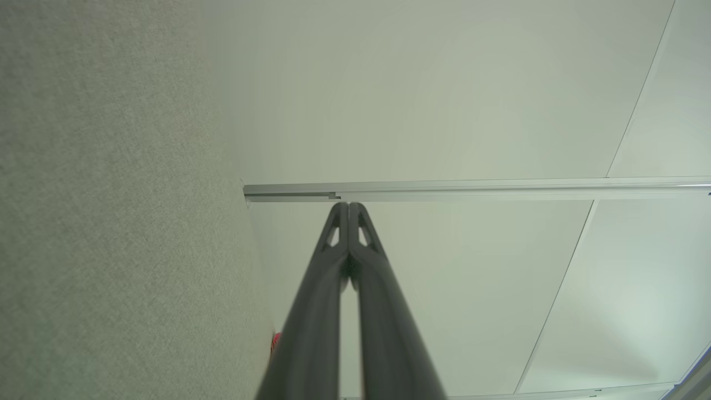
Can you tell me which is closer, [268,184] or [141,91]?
[141,91]

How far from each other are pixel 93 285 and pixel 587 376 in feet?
5.21

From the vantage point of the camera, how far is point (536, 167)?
715 millimetres

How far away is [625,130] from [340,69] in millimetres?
744

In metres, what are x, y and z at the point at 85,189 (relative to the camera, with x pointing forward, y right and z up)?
(0.153, -0.160, 0.002)

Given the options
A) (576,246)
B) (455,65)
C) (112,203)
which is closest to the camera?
(112,203)

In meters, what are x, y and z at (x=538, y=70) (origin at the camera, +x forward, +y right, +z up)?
(0.616, 0.420, 0.283)

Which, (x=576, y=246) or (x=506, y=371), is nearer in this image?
(x=576, y=246)

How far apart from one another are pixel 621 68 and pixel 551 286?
0.68 metres

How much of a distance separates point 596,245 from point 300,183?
0.93 meters

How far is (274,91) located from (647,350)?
1615mm

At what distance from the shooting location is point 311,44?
1.917 feet

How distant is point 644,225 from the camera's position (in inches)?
31.43

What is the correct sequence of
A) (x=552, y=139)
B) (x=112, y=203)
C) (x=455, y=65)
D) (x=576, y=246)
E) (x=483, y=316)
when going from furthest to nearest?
1. (x=483, y=316)
2. (x=576, y=246)
3. (x=552, y=139)
4. (x=455, y=65)
5. (x=112, y=203)

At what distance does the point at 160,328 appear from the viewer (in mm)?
209

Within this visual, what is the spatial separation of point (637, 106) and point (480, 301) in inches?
28.09

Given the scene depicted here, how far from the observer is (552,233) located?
2.700 ft

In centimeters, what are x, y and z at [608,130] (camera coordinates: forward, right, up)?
(67.7, 64.8, 16.1)

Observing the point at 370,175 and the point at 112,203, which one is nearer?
the point at 112,203

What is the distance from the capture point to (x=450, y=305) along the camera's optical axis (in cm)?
93.6

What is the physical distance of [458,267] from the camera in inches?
34.09

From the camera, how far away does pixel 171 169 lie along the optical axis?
0.765 feet

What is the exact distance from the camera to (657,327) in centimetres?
96.0
